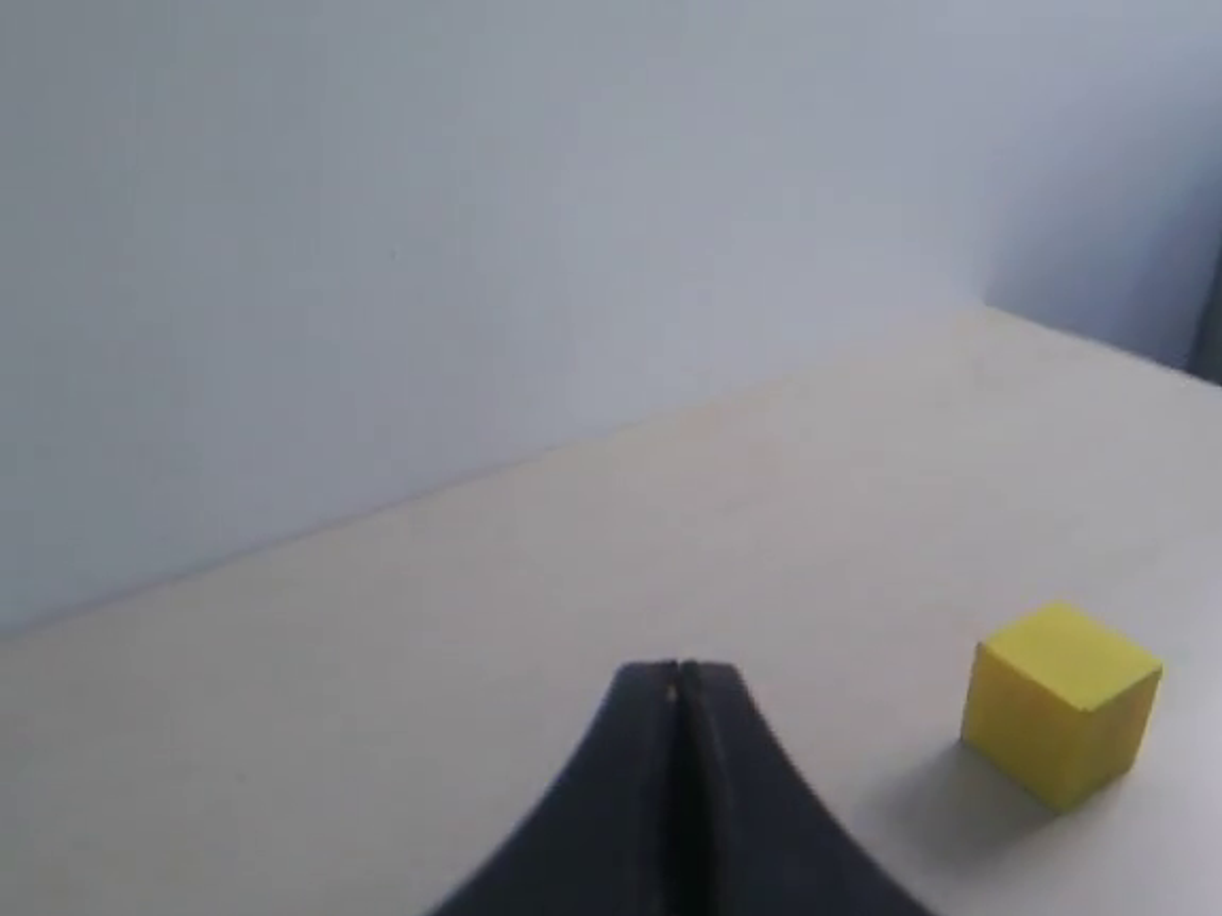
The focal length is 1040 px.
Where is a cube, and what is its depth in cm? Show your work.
Location: (1059, 689)
Opposite edges: (977, 648), (1136, 754)
Apparent size = sqrt((1136 - 977)**2 + (754 - 648)**2) = 191 px
Real size ~ 9.0 cm
Depth = focal length * real size / apparent size = 1040 * 9.0 / 191 = 49.0 cm
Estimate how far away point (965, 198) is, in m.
0.921
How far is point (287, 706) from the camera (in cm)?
54.2
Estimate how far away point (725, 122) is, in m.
0.725
